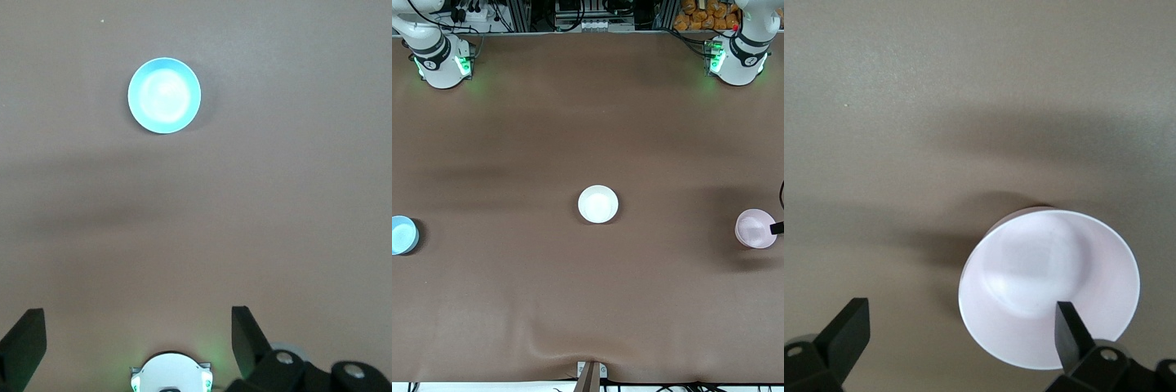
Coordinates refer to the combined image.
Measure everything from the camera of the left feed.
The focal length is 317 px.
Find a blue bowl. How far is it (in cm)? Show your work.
Location: (165, 95)
Endpoints: (164, 57), (164, 133)
Span in the image = 133 − 57 = 76 px
Real span ≈ 12.3 cm
Distance from the camera = focal length × real span ÷ span in the image = 317 × 12.3 ÷ 76 = 51.3 cm
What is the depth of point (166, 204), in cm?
61.2
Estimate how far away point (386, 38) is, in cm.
52.1
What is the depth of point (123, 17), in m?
0.522
